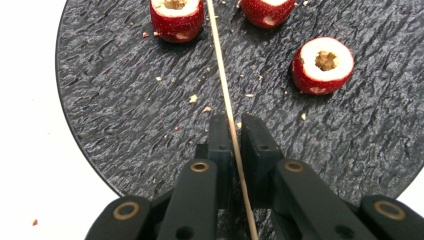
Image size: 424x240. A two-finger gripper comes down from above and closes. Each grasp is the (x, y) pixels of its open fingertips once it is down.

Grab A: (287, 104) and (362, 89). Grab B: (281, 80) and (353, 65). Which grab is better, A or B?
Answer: B

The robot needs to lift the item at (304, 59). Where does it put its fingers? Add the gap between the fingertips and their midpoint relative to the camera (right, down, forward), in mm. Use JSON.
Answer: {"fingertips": [[281, 41], [355, 102]], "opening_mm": 52, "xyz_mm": [58, -27, 119]}

